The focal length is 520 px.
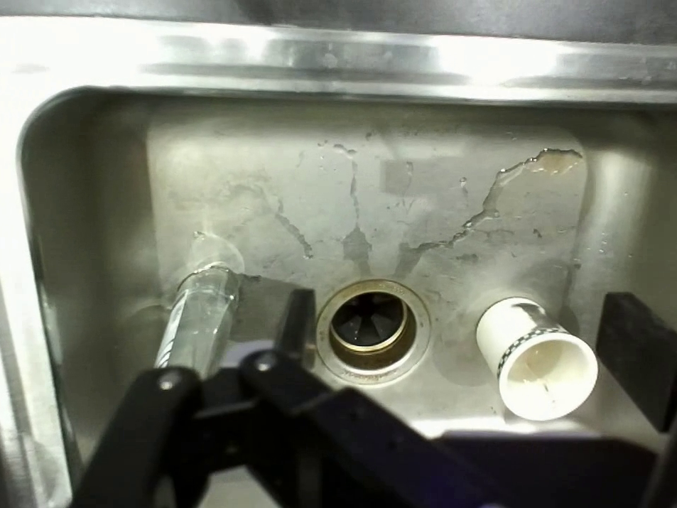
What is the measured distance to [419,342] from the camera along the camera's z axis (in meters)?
0.524

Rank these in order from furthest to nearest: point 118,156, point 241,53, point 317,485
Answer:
point 118,156 > point 241,53 > point 317,485

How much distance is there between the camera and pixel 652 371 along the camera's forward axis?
128 millimetres

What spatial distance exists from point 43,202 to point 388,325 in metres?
0.342

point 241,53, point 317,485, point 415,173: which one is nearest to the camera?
point 317,485

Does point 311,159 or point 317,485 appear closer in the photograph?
point 317,485

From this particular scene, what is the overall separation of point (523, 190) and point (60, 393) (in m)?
0.401

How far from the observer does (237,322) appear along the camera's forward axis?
50.1cm

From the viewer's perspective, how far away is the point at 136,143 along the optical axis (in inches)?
16.69

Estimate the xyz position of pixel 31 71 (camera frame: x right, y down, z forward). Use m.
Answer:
(-0.163, -0.097, 0.286)

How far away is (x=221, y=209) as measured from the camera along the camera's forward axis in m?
0.457

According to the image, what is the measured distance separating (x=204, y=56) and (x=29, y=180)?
128 mm

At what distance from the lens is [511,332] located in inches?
17.89

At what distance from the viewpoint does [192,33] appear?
28.4 cm

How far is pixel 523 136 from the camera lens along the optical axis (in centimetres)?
45.1

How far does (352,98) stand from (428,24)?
59 millimetres

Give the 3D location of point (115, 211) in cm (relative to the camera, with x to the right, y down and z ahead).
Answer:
(-17.8, -3.4, 42.7)

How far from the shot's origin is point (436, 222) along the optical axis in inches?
18.70

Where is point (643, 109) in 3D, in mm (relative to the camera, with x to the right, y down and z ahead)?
(201, -95, 334)

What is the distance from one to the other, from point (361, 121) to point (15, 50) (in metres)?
0.243

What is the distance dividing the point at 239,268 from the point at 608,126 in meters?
0.349

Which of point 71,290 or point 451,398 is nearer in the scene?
point 71,290

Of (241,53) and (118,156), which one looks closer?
(241,53)
